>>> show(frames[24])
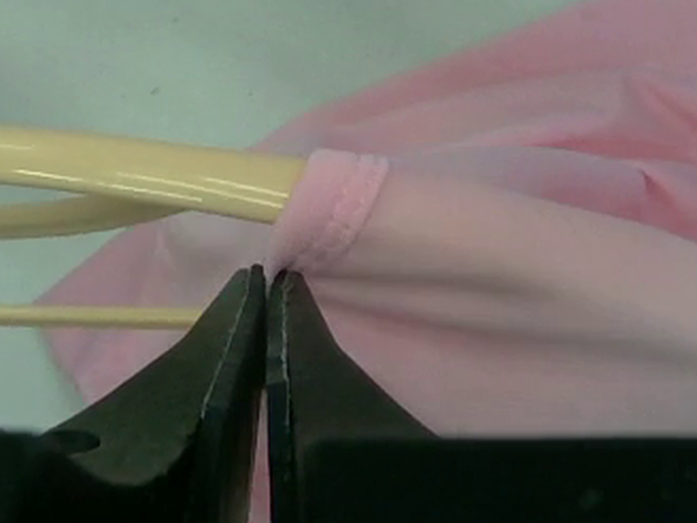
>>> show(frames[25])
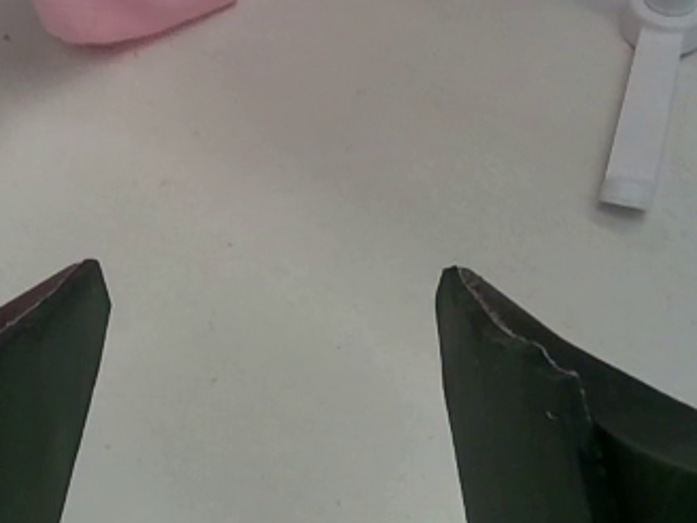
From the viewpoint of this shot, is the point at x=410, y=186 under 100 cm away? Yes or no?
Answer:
yes
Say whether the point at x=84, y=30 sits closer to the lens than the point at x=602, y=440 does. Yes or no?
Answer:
no
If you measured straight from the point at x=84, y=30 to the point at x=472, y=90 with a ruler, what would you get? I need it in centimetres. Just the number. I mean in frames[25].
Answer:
27.6
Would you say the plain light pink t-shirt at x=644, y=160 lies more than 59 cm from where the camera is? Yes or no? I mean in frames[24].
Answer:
no
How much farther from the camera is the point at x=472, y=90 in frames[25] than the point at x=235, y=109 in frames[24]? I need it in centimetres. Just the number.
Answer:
11.6
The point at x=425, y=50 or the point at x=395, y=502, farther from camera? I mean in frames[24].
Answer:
point at x=425, y=50
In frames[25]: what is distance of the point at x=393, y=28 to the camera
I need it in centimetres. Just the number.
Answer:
61.3
